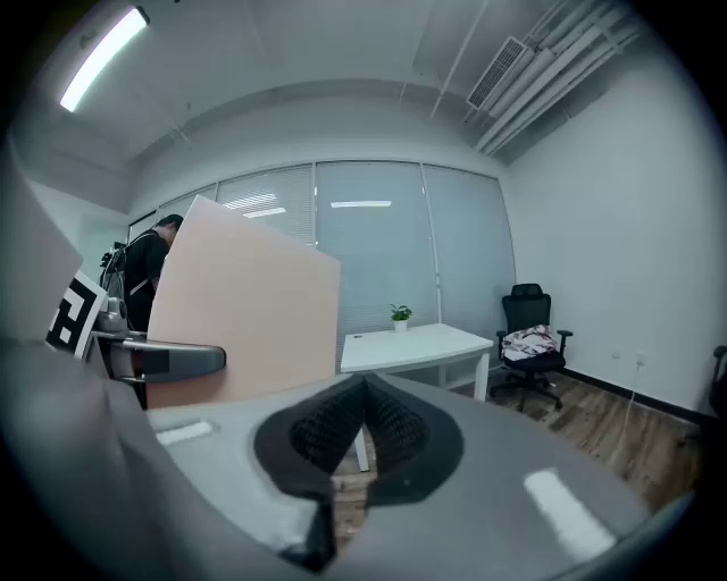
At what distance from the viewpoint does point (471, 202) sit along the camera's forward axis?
1627mm

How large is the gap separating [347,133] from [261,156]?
38.31 inches

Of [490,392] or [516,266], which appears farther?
[516,266]

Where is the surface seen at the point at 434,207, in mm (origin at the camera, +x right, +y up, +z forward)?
(714, 845, 1578)

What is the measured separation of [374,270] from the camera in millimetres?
1507

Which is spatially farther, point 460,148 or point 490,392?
point 460,148

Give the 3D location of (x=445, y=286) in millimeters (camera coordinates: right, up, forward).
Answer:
(788, 31, 1568)

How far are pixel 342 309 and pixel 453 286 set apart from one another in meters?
1.096

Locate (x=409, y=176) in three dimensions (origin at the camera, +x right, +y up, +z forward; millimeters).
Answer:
(468, 1181, 1562)

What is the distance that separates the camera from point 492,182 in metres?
1.672

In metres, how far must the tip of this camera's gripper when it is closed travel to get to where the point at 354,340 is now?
1.074

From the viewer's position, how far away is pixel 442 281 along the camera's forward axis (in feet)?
5.135

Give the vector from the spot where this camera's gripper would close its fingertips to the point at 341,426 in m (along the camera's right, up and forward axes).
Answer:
(-0.006, -0.023, -0.026)

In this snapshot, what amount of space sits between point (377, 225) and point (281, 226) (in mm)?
895

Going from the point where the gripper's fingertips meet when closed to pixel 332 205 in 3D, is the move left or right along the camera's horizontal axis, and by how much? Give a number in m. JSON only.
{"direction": "left", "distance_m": 0.293}

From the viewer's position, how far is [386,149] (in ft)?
5.099

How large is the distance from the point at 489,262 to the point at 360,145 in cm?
189.1

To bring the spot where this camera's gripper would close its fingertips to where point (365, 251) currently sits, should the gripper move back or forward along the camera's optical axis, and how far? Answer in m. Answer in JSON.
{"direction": "forward", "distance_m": 1.396}

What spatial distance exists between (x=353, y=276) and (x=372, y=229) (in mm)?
461

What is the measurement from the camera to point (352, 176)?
1.507 metres

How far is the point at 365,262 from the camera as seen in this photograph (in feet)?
4.923

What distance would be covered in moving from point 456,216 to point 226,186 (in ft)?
8.194

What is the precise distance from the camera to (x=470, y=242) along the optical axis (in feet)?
5.281

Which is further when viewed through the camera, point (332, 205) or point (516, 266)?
point (516, 266)

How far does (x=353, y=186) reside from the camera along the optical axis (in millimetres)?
1505
